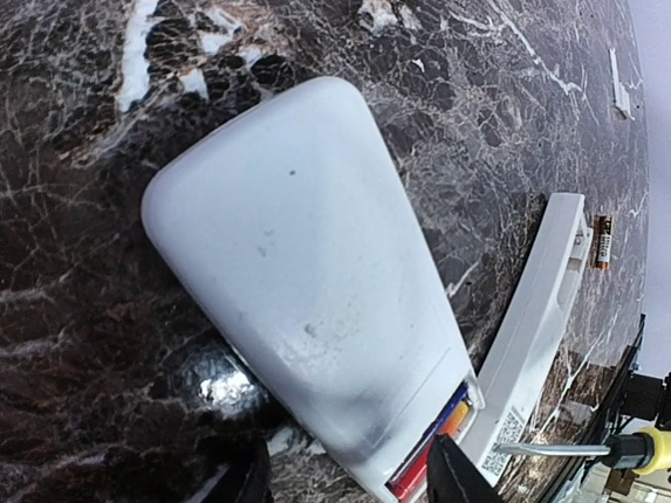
For the jaws to reach the screwdriver, they need to travel four inches to the right, one inch down and zero inches forward.
The side offset from the fingertips to the battery at pixel column 604, row 222 works out to eight inches to the right.
Measured along the approach axis, the fingertips are short of the battery at pixel column 604, row 222 by eight inches.
